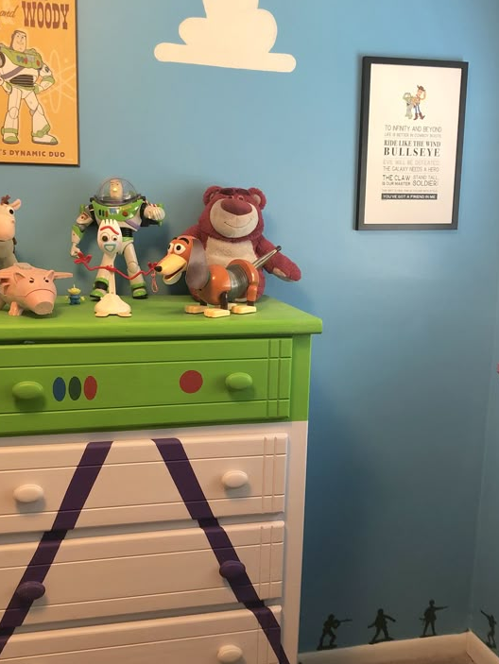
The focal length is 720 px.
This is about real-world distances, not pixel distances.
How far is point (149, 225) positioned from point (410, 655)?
5.11ft

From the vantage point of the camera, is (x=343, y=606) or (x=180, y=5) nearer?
(x=180, y=5)

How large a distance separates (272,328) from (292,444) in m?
0.28

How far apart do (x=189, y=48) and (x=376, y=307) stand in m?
0.86

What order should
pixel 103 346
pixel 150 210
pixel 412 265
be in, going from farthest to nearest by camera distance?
pixel 412 265 > pixel 150 210 > pixel 103 346

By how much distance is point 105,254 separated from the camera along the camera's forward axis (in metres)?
1.70

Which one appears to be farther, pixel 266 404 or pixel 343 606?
pixel 343 606

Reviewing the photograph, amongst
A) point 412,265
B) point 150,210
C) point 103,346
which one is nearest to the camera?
point 103,346

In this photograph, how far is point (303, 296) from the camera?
2010 millimetres

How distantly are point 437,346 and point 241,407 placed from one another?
836 mm

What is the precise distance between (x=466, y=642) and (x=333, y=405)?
930 millimetres

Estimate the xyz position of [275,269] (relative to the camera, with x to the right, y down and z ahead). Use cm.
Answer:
(6, -15, 179)

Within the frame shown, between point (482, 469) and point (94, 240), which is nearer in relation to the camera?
point (94, 240)

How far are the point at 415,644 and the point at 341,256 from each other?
1250 millimetres

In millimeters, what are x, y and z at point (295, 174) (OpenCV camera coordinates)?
(122, -423, 1945)

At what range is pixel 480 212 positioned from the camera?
83.4 inches

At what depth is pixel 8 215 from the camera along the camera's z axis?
162cm

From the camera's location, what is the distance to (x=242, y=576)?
5.27 feet

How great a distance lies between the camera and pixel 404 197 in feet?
6.66

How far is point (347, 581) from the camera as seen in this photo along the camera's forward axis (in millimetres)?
2177

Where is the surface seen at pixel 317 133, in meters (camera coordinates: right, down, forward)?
(0.18, -0.53, 1.94)

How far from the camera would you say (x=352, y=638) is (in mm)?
2210

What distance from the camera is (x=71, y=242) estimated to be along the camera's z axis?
5.98ft
